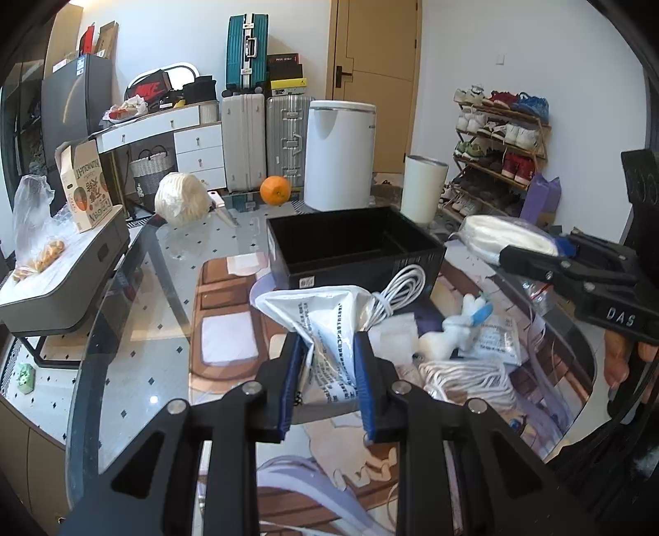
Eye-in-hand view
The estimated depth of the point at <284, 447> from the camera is 6 in.
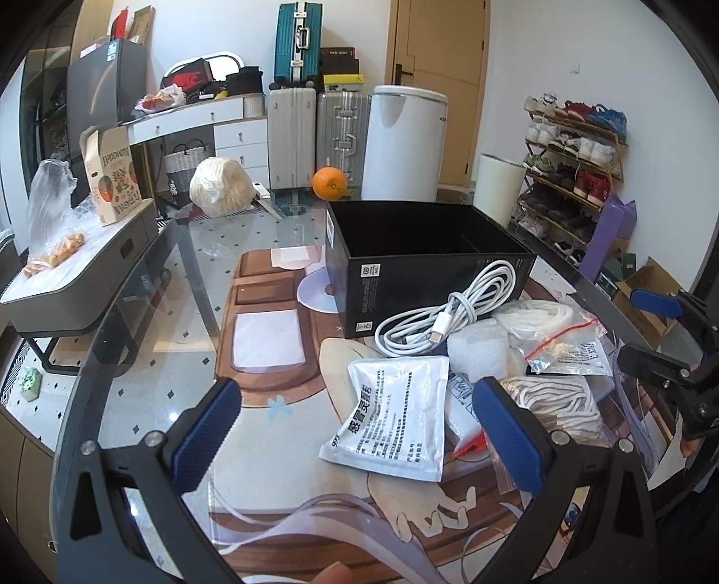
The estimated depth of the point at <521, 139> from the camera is 63 in.
